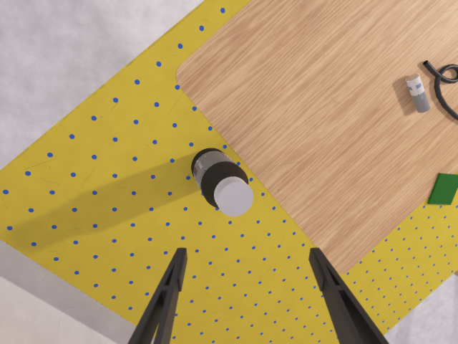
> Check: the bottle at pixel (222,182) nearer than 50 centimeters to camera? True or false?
True
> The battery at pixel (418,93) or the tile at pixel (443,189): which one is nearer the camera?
The battery.
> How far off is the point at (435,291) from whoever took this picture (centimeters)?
Approximately 176.8 centimeters.
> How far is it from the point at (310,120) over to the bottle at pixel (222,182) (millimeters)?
Around 156 millimeters, point to point.
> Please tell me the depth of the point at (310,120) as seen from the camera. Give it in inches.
12.6 inches, roughly.
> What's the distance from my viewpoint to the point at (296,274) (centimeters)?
About 38.9 centimeters from the camera.
